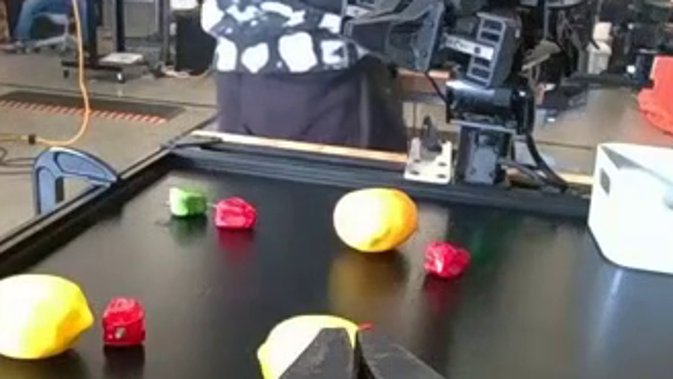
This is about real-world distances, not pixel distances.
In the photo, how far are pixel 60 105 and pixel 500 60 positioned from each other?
4.503 metres

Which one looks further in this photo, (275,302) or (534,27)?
(534,27)

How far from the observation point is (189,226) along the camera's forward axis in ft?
2.043

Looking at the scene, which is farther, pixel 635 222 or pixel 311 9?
pixel 311 9

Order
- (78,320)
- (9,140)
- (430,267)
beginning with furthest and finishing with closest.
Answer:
(9,140) → (430,267) → (78,320)

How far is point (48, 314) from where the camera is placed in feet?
1.244

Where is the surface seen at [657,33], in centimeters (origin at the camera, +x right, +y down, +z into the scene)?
(78.2, -37.6, 169.9)

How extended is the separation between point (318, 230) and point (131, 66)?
184.47 inches

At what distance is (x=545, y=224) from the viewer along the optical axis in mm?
697

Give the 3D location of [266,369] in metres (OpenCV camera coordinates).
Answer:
(-0.039, 0.100, 0.361)

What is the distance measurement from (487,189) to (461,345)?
32.1cm

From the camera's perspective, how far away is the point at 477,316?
49.4cm

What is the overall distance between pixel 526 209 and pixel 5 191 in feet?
10.073

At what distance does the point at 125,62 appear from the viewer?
4938 millimetres

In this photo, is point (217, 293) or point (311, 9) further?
point (311, 9)

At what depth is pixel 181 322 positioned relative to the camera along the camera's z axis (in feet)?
1.471

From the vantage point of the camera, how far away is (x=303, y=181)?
77.6cm

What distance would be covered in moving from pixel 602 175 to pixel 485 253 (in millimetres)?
153

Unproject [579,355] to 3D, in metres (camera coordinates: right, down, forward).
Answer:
(0.164, 0.113, 0.450)

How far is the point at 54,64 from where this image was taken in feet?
15.823

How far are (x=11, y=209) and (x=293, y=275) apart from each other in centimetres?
282.7

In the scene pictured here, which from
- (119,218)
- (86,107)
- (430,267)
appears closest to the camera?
(430,267)

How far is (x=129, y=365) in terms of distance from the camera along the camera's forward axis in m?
0.394
